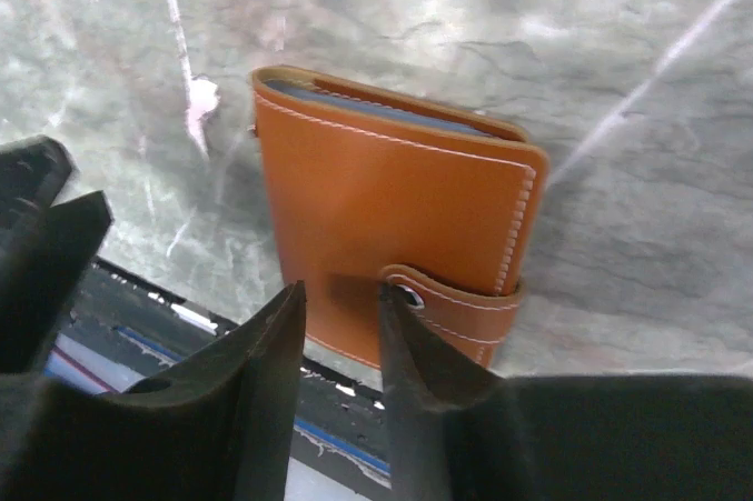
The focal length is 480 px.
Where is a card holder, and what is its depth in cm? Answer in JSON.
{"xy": [404, 178], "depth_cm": 11.4}
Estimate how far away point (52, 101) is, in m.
0.196
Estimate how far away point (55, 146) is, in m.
0.128
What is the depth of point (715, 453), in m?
0.030
